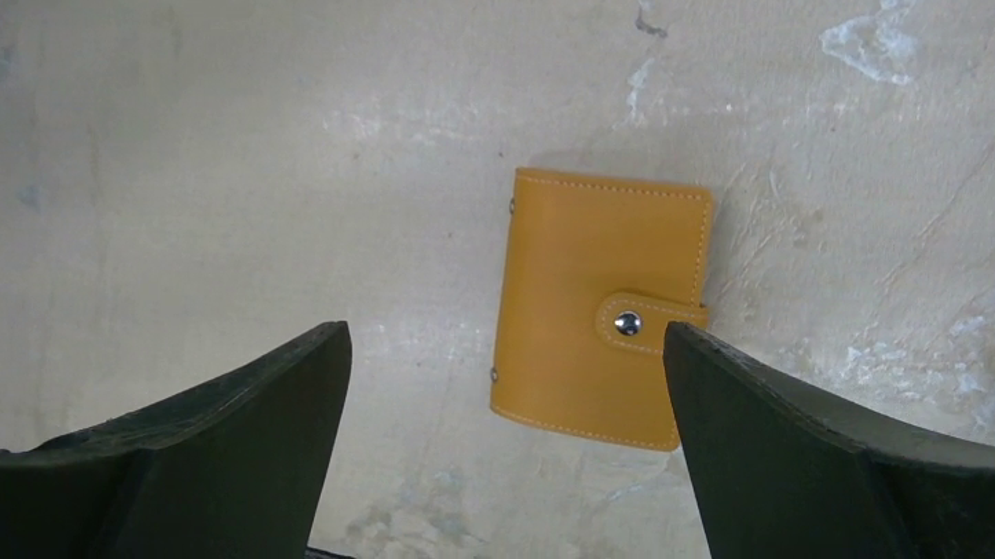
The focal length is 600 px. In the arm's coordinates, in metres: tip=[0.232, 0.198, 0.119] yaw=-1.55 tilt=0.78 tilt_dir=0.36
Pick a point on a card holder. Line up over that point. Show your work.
Card holder: pixel (600, 306)
Where the gripper would land: (578, 286)
Offset right in the image ≈ 0.009 m
Offset up in the image ≈ -0.006 m
Image right, in the arm's axes = (cos(yaw), sin(yaw)) = (cos(-1.55), sin(-1.55)) = (0.021, -1.000)
Image up, in the arm's axes = (-sin(yaw), cos(yaw)) = (1.000, 0.021)
Move = offset right × image right + offset up × image up = 0.009 × (0.021, -1.000) + (-0.006) × (1.000, 0.021) = (-0.006, -0.009) m
Target = tip + move = (0.232, 0.198) + (-0.006, -0.009) = (0.226, 0.189) m
Length of the move = √((-0.006)² + (-0.009)²) = 0.011 m
Lined up already (within 0.02 m)? 0.011 < 0.02, so yes
